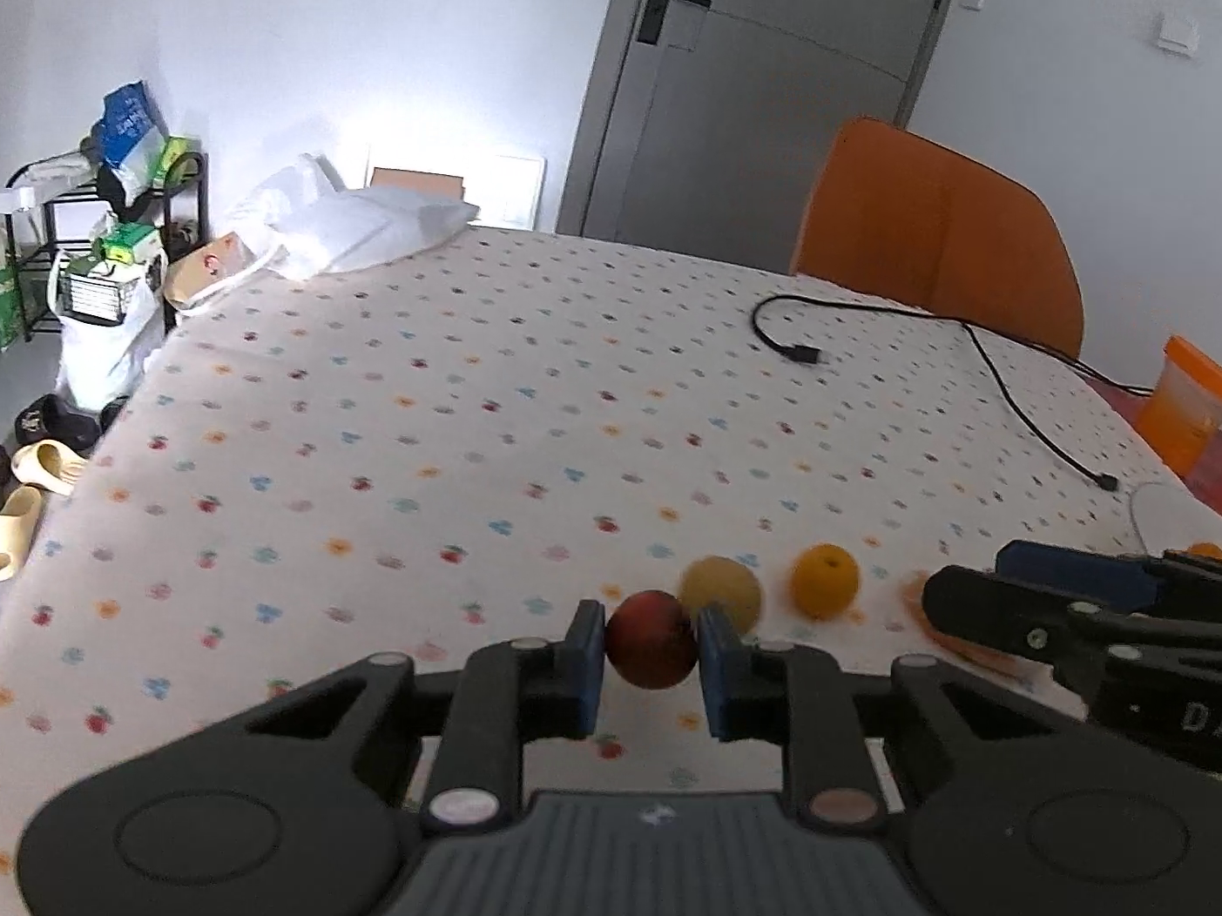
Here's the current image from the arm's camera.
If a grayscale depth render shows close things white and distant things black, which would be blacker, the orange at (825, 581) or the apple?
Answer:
the orange
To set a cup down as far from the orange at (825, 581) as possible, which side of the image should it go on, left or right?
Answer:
left
